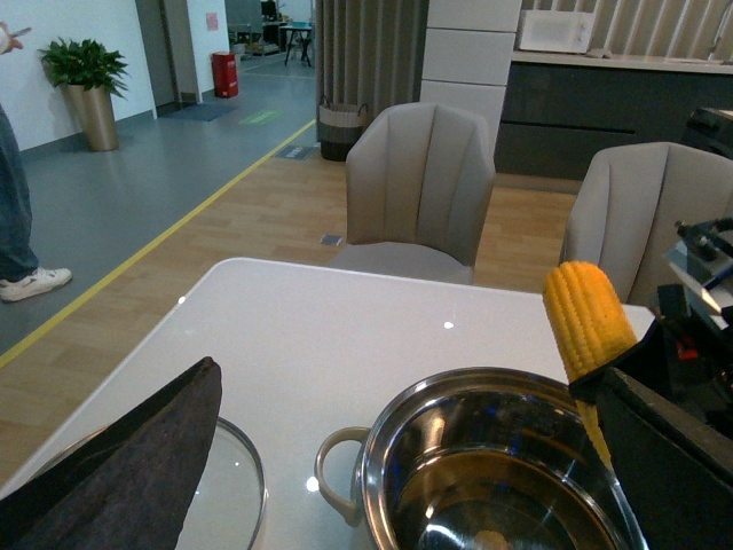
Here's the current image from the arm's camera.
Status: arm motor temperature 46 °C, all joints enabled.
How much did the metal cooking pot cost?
The photo can't show what the pot cost, so I can't tell.
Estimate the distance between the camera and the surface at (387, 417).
14.6 inches.
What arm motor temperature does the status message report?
The status message reports an arm motor temperature of 46 °C.
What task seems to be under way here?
The robot seems to be putting the corn into the pot or taking it out.
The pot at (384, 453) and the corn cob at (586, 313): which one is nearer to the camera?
The corn cob.
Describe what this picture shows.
A gripper holds a yellow corn cob over a shiny metal pot on a white table, with a glass lid beside it, grey chairs behind and part of a person standing at the left.
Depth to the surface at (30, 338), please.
70.6 inches.
